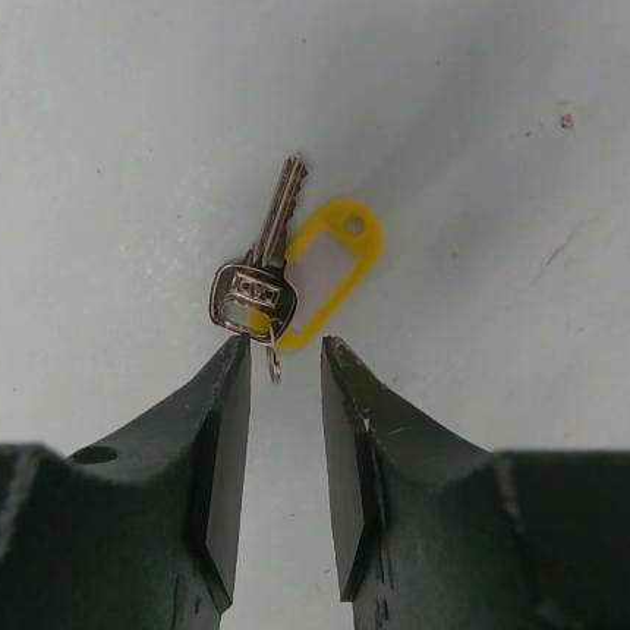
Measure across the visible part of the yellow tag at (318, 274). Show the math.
Physical size ≈ 2.2 cm
Edges: (288, 249), (346, 297)
Size in pixels = sqrt((346 - 288)^2 + (297 - 249)^2) = 75 px
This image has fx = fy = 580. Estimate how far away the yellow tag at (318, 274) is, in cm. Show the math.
Depth = focal length * physical size / size in pixels = 580 * 2.2 / 75 = 17.0 cm
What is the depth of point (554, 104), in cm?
15.5
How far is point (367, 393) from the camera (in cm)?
10.2
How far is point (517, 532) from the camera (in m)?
0.031
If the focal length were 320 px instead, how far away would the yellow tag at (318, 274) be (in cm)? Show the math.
Depth = focal length * physical size / size in pixels = 320 * 2.2 / 75 = 9.4 cm
